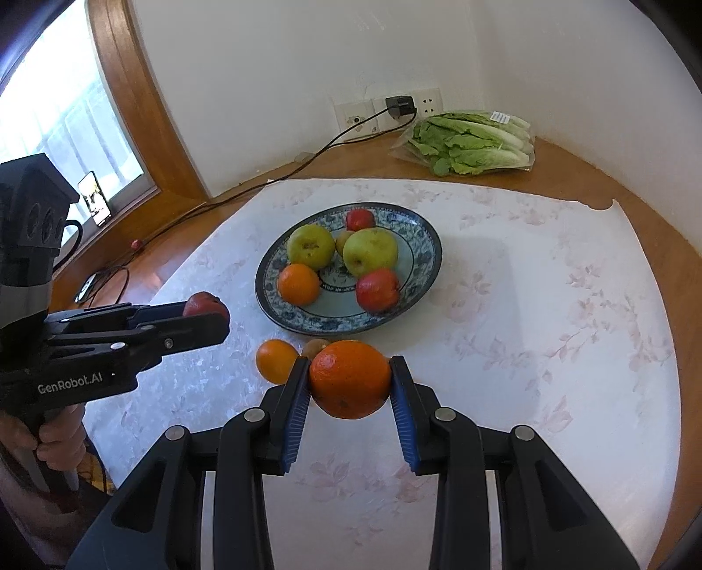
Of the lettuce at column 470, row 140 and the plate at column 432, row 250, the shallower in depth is the plate.
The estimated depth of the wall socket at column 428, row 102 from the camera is 51 cm.
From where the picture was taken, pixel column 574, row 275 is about 19 cm away.
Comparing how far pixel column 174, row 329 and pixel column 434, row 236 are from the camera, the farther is pixel column 434, row 236.
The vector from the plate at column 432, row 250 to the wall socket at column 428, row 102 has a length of 52 cm.
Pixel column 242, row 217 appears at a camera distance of 39 cm.
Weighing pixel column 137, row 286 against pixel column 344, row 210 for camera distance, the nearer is pixel column 344, row 210.
